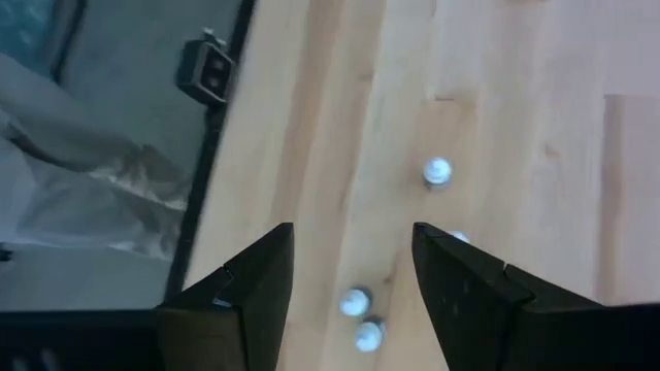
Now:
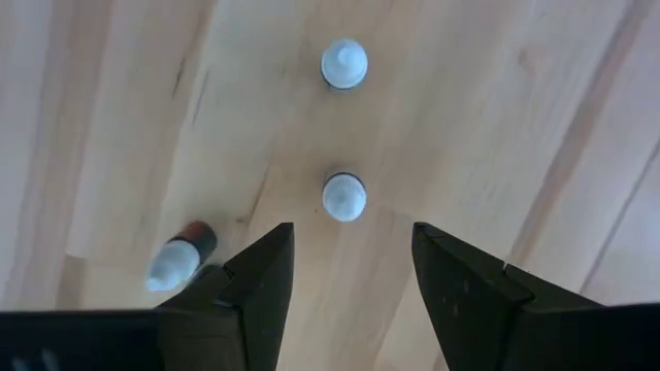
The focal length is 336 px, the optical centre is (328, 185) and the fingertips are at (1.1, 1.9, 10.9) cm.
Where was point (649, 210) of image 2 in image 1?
out of view
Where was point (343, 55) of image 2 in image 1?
[435, 164]
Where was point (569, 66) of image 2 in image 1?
[583, 149]
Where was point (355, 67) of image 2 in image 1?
[443, 169]
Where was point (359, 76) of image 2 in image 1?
[447, 175]
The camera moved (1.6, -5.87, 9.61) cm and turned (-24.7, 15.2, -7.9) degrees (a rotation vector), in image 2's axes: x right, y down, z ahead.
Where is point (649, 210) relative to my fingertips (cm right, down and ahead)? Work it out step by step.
Same point in image 1: out of view, so can't triangulate
Depth by eye: about 16.7 cm
Right of the camera: about 16.2 cm
Down from the camera: about 1.3 cm
From the fingertips = (right, down, depth) - fingertips = (16.2, 1.3, 16.7) - (1.1, 1.9, 10.9) = (15.1, -0.6, 5.8) cm
Between the fingers? no
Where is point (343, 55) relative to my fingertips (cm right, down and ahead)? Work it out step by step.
Same point in image 1: (435, 164)
Lens distortion: small
Corrected for the turn = (435, 164) rotated by (24.7, -15.2, 7.9) degrees = (361, 20)
Disparity in y = 20 - 55 = -35 px
Pixels from centre = 20 - 185 = -165 px
Depth = (focal length * move down - pixels from centre * move ahead) / disparity = (336 * (-5.87) - (-165) * 9.61) / (-35) = (-1972.32 - (-1585.65)) / (-35) = -386.67 / (-35) = 11.0 cm
Right of the camera = (x - centre x) * depth / focal length = (343 - 328) * 11.0 / 336 = 0.5 cm
Down from the camera = (y - centre y) * depth / focal length = (55 - 185) * 11.0 / 336 = -4.3 cm
From the fingertips = (right, down, depth) - fingertips = (0.5, -4.3, 11.0) - (1.1, 1.9, 10.9) = (-0.6, -6.2, 0.1) cm
Between the fingers? no
